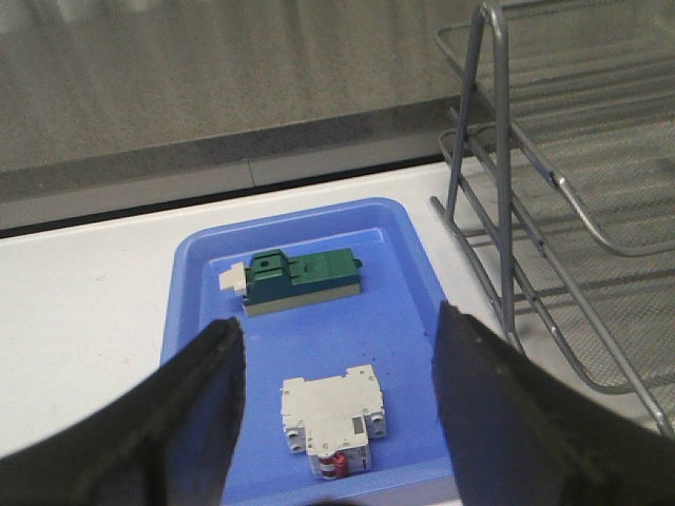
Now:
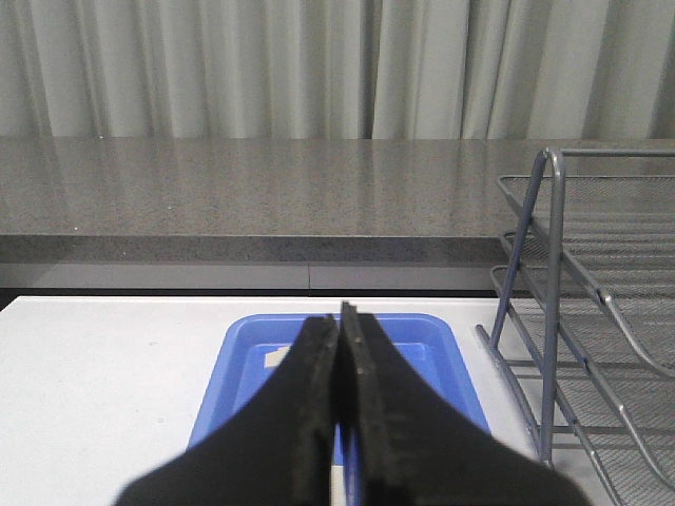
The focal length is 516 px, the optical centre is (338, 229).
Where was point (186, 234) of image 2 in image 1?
[102, 153]
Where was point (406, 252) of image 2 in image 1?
[348, 130]
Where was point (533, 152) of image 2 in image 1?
out of view
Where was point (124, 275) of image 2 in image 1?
[49, 208]
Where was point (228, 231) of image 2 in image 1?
[149, 141]
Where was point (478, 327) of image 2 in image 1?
[432, 199]
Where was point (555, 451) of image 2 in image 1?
[516, 319]
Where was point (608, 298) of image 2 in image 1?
[561, 181]
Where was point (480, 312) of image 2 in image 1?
[432, 181]
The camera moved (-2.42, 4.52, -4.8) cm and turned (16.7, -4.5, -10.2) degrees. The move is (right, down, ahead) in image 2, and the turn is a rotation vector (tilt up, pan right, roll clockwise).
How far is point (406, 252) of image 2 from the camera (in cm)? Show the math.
Match in image 1: (348, 130)
Lens distortion: small
Corrected for the turn = (348, 130) rotated by (-16.7, 4.5, 10.2) degrees = (392, 288)
Parallax in y = 288 − 252 = 36 px
Pixels from centre = 288 − 229 = 59 px
Depth = (focal length × move down − pixels from centre × move ahead) ÷ parallax = (516 × 4.52 − 59 × (-4.8)) ÷ 36 = (2332.32 − (-283.2)) ÷ 36 = 2615.52 ÷ 36 = 72.7 cm
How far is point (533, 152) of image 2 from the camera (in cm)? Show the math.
Match in image 1: out of view, so can't triangulate
Estimated depth ≈ 116.5 cm
